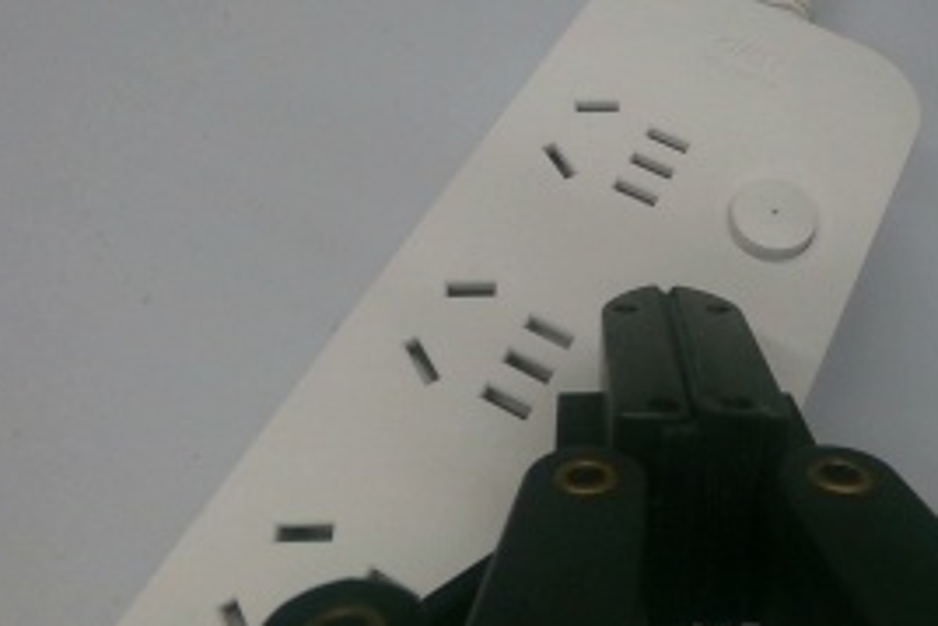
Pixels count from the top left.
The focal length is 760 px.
The estimated depth of the power strip from the camera is 13 cm.
